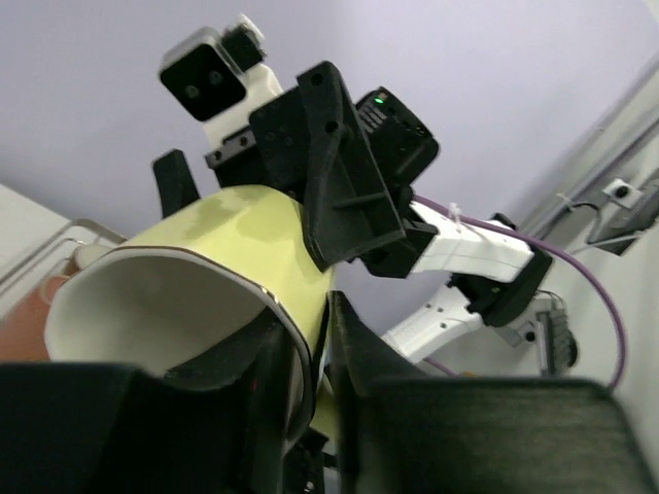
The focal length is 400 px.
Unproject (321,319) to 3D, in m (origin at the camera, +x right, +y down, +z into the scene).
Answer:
(-0.002, 0.023, 0.132)

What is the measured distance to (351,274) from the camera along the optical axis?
84.1 centimetres

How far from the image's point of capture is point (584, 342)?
106.5 centimetres

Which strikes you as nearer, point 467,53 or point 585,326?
point 467,53

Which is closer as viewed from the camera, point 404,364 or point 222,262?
point 404,364

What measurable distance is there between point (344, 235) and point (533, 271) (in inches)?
14.93

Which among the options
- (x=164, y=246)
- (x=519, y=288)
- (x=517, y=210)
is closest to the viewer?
(x=164, y=246)

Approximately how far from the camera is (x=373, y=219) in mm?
206

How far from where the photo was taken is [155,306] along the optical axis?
0.149 meters

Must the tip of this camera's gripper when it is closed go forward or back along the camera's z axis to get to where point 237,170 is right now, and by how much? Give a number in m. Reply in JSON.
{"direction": "forward", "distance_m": 0.109}

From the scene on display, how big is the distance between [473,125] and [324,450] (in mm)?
620

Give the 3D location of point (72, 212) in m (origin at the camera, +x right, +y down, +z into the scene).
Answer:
(-0.455, -0.066, 0.712)

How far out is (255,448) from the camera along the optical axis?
7.0 cm

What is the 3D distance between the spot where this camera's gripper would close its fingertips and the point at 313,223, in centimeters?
2.8

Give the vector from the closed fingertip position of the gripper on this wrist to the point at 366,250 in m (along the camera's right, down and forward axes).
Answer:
(0.024, -0.017, 0.042)

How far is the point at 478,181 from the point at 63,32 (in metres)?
0.738

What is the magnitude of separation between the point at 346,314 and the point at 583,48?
82.1cm

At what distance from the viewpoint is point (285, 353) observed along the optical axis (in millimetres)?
105

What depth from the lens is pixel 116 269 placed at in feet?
0.409

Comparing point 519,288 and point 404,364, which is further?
point 519,288

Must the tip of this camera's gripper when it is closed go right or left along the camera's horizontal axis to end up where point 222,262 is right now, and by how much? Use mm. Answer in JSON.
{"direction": "left", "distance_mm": 22}

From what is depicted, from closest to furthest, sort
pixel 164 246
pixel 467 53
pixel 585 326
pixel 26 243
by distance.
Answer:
pixel 164 246 < pixel 26 243 < pixel 467 53 < pixel 585 326

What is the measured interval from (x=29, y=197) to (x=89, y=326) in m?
0.729

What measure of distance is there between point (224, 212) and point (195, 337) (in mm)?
56

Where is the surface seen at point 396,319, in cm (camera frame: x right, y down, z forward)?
(15.6, 15.8, 91.0)

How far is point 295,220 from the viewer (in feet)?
0.519

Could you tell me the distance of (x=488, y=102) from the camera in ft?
2.363
